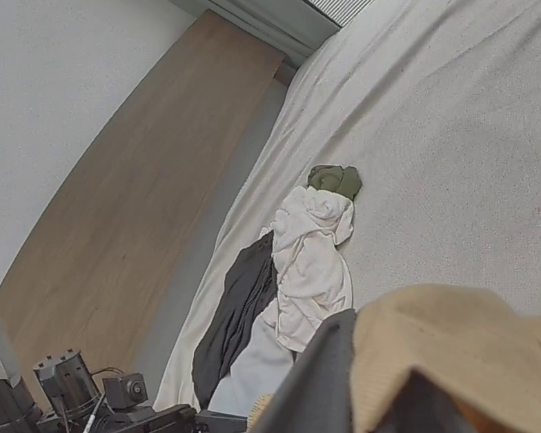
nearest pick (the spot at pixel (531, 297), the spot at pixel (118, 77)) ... the spot at pixel (531, 297)
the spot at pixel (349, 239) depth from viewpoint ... 50.9 cm
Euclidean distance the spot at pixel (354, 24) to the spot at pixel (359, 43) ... 23.6 cm
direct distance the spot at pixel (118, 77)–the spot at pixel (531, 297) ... 134.4 cm
